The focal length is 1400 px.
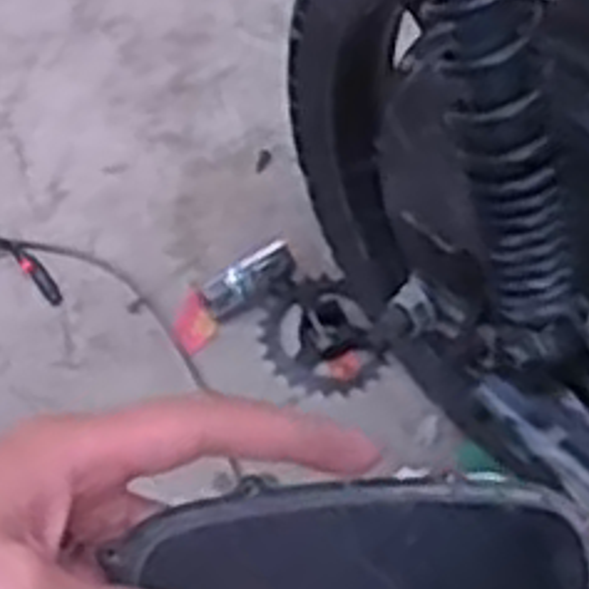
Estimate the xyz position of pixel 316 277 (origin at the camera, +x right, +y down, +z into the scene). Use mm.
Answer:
(15, -12, 981)

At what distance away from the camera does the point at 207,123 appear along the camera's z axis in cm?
102.8

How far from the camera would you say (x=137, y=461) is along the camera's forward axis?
35.5cm

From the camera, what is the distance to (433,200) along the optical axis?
823 millimetres

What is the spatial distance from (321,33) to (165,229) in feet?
0.731

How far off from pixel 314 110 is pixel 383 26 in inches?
3.18

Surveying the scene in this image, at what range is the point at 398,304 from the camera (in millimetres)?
725

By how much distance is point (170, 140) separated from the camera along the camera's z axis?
1.021 m

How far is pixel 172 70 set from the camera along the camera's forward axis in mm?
1044

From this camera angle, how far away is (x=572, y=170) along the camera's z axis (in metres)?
0.620

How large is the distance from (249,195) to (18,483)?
0.679m

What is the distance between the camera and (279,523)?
0.364 meters

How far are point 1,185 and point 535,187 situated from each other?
0.483 meters

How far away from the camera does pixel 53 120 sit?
3.346 ft

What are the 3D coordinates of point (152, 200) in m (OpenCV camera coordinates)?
(-0.100, -0.067, 0.994)

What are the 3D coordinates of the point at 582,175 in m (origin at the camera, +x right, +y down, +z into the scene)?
(0.124, -0.051, 0.627)
